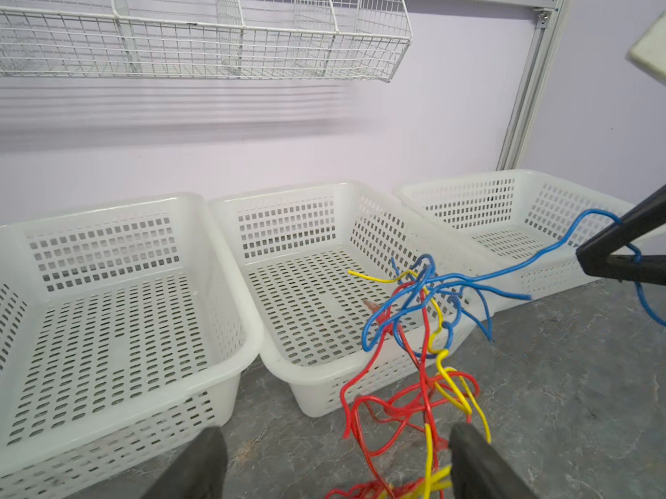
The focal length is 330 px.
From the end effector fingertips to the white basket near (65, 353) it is 0.399 m.
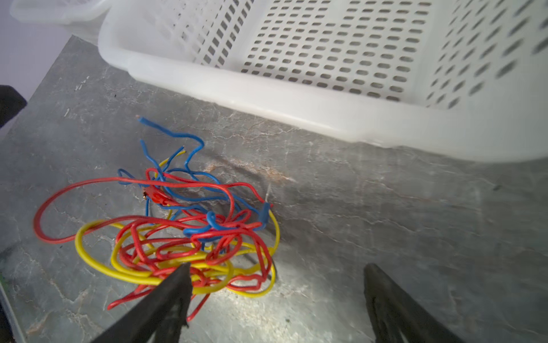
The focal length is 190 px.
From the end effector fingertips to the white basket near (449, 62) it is 0.170 m.
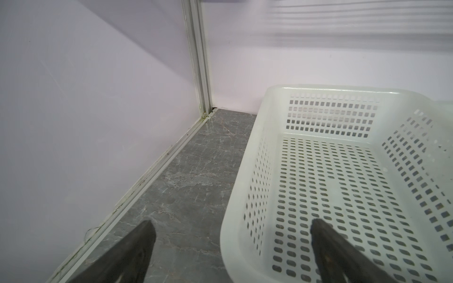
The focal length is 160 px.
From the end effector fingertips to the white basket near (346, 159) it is 0.309 m.
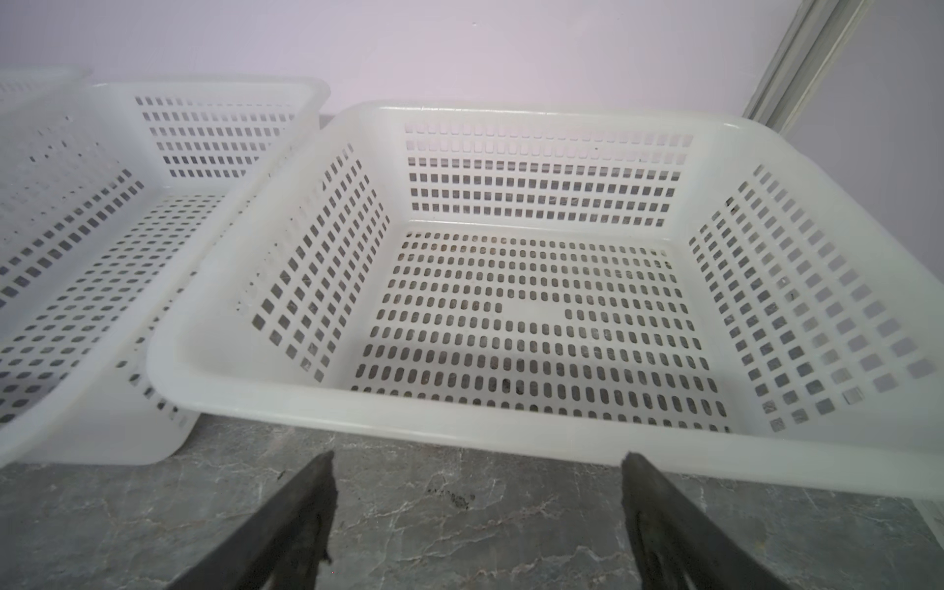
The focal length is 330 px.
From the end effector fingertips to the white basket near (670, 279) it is 0.262 m.
